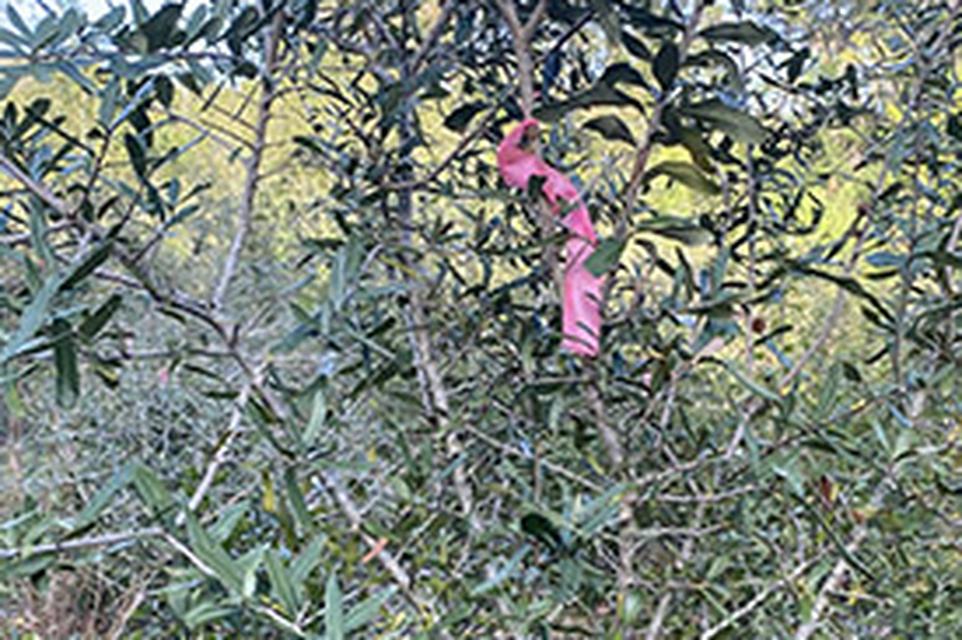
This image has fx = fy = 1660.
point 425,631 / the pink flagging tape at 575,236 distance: 0.35 meters
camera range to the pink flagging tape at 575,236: 1.34 meters
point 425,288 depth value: 1.48 meters
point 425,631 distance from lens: 1.39 meters
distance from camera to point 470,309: 1.55 meters
